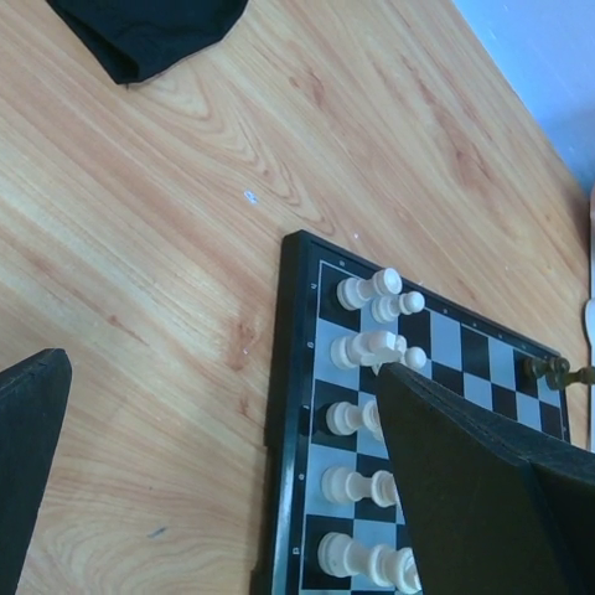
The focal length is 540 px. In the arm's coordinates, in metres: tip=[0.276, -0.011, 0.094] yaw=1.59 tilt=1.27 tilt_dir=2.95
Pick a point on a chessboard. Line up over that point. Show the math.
Chessboard: at (479, 352)
Going straight down, the gripper lands at: (101, 403)
Error right in the image ≈ 0.251 m
Error up in the image ≈ 0.057 m
Image right, in the arm's axes = (cos(yaw), sin(yaw)) = (cos(1.59), sin(1.59)) = (-0.019, 1.000)
Image up, in the arm's axes = (-sin(yaw), cos(yaw)) = (-1.000, -0.019)
Move = error right × image right + error up × image up = 0.251 × (-0.019, 1.000) + 0.057 × (-1.000, -0.019) = (-0.062, 0.250) m
Target = tip + move = (0.276, -0.011) + (-0.062, 0.250) = (0.214, 0.239) m
Length of the move = √((-0.062)² + 0.250²) = 0.258 m
Lined up before the move (within 0.02 m)? 0.258 ≥ 0.02, so no
